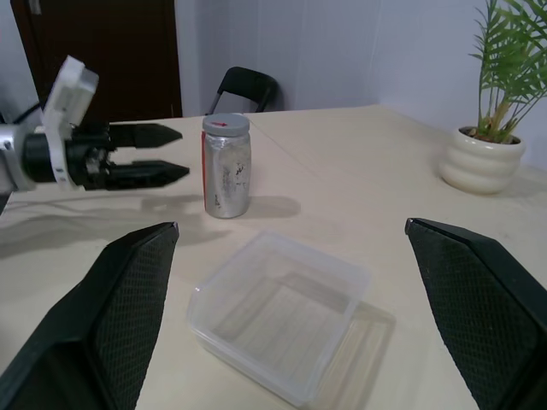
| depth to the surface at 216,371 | 23.7 cm |
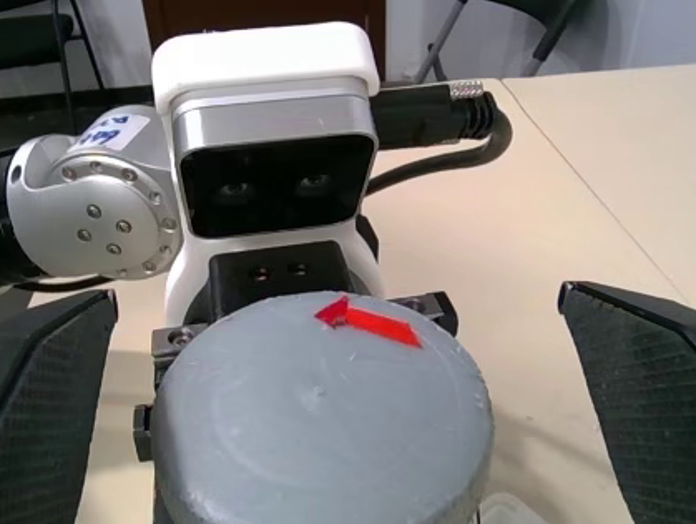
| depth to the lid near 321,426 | 8.0 cm |
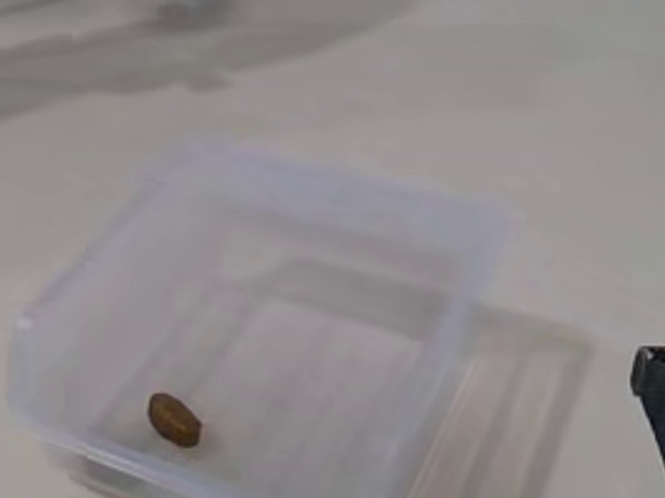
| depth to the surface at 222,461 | 26.7 cm |
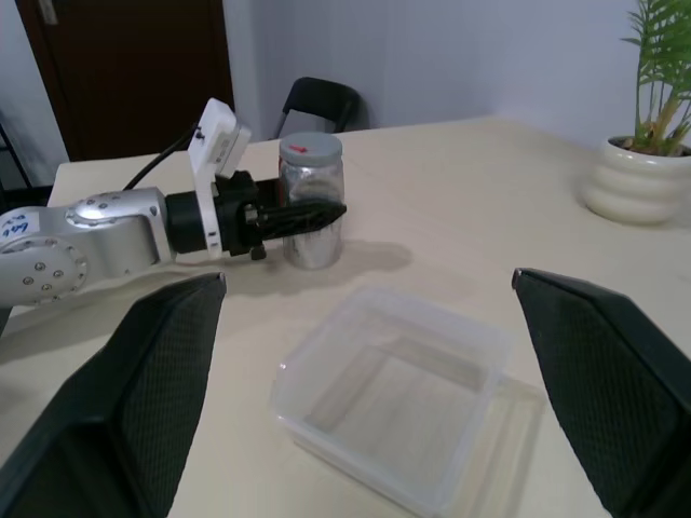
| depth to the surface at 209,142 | 29.2 cm |
